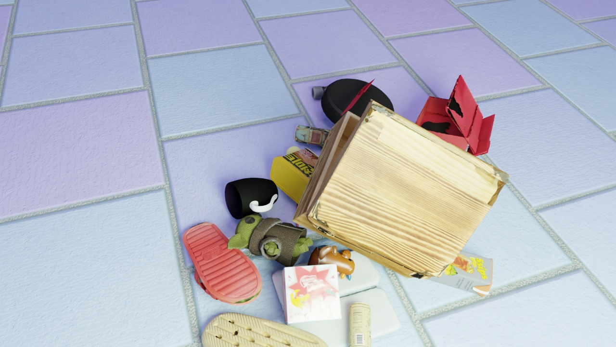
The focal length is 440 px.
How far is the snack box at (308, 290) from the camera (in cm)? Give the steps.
Endpoints: (283, 294), (339, 294)
Real size ≈ 9.8 cm
Size in pixels = 339 - 283 = 56 px
Depth = focal length · real size / size in pixels = 440 · 9.8 / 56 = 77.0 cm
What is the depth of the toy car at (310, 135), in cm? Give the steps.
Endpoints: (294, 132), (326, 138)
Real size ≈ 8.4 cm
Size in pixels = √((326 - 294)² + (138 - 132)²) = 33 px
Depth = focal length · real size / size in pixels = 440 · 8.4 / 33 = 112.0 cm
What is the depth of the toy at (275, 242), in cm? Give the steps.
Endpoints: (236, 227), (308, 249)
Real size ≈ 14.9 cm
Size in pixels = √((308 - 236)² + (249 - 227)²) = 75 px
Depth = focal length · real size / size in pixels = 440 · 14.9 / 75 = 87.4 cm
